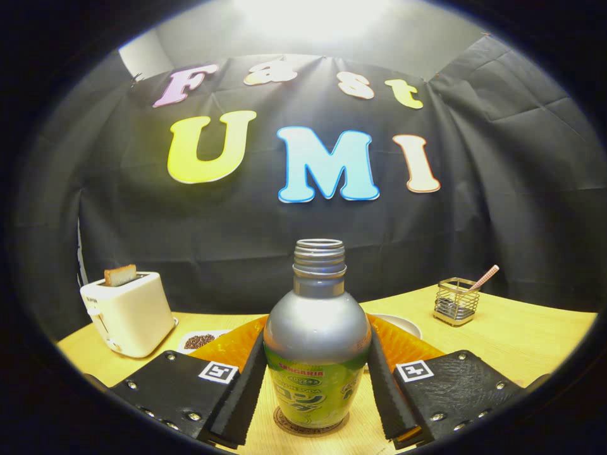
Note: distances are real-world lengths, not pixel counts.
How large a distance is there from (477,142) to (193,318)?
130.9cm

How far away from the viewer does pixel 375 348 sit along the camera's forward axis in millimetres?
87

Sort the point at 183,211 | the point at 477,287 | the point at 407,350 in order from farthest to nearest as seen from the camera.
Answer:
the point at 183,211 > the point at 477,287 > the point at 407,350

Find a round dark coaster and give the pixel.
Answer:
(287, 424)

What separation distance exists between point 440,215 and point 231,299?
30.98 inches

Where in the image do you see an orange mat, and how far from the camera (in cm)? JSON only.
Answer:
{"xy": [229, 348], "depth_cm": 9.0}

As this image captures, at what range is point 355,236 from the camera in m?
0.601

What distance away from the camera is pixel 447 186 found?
26.43 inches

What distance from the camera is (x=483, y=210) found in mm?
630

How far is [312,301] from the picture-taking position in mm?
99

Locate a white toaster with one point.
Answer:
(128,313)

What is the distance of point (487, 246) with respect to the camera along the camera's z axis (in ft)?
2.033

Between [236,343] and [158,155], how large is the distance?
702 mm

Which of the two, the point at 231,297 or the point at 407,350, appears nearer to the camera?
the point at 407,350

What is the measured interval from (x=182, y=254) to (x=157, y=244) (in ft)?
0.314

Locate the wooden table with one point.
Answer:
(515, 335)

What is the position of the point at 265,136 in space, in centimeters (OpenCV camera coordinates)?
(-12.0, -32.0, 57.7)

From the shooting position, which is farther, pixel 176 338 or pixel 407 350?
pixel 176 338

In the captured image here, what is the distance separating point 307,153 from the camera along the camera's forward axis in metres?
0.591

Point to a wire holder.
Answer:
[456,302]

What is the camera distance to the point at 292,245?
22.54 inches

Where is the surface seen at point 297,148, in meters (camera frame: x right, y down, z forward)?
(-0.022, -0.273, 0.587)

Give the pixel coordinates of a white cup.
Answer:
(404, 325)
